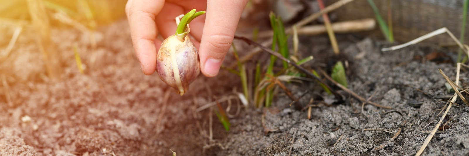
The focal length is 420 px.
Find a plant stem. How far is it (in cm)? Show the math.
Location: (289, 62)
Endpoints: (235, 35), (342, 99)
Size in the image = sqrt((342 - 235)^2 + (99 - 35)^2) = 125 px
Real size ≈ 8.1 cm
Distance from the camera = focal length * real size / size in the image = 420 * 8.1 / 125 = 27.2 cm
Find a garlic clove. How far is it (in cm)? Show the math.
Location: (178, 63)
Endpoints: (175, 35), (181, 95)
Size in the image = sqrt((181 - 175)^2 + (95 - 35)^2) = 60 px
Real size ≈ 3.3 cm
Distance from the camera = focal length * real size / size in the image = 420 * 3.3 / 60 = 23.1 cm
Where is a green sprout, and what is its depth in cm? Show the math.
Location: (186, 21)
Endpoints: (176, 35), (202, 10)
Size in the image = sqrt((202 - 176)^2 + (35 - 10)^2) = 36 px
Real size ≈ 2.0 cm
Distance from the camera = focal length * real size / size in the image = 420 * 2.0 / 36 = 23.3 cm
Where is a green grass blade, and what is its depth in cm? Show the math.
Location: (273, 43)
Endpoints: (271, 74), (273, 13)
Size in the image = sqrt((273 - 271)^2 + (74 - 13)^2) = 61 px
Real size ≈ 4.2 cm
Distance from the camera = focal length * real size / size in the image = 420 * 4.2 / 61 = 28.9 cm
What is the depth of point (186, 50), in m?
0.23
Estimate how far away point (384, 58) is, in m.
0.31
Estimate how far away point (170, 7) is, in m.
0.28
